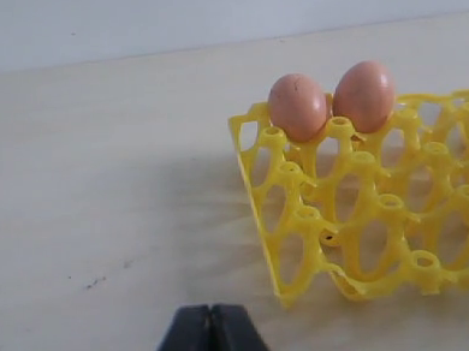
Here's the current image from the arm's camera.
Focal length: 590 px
The depth at the brown egg at (364, 95) is 0.414 meters.
In reality, the brown egg at (364, 95) is 0.042 meters wide.
